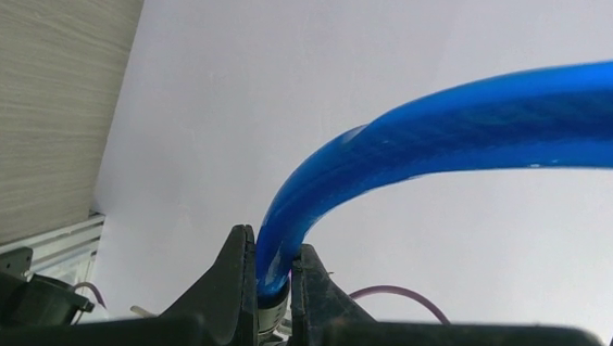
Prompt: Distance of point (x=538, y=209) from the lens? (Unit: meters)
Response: 0.799 m

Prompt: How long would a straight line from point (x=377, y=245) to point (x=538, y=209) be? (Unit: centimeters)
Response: 27.6 cm

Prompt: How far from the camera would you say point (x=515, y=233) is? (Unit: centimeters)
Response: 80.5 cm

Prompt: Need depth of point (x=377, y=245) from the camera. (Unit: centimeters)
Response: 82.2 cm

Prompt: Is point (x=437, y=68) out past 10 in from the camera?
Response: yes

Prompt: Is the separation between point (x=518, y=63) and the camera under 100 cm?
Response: yes

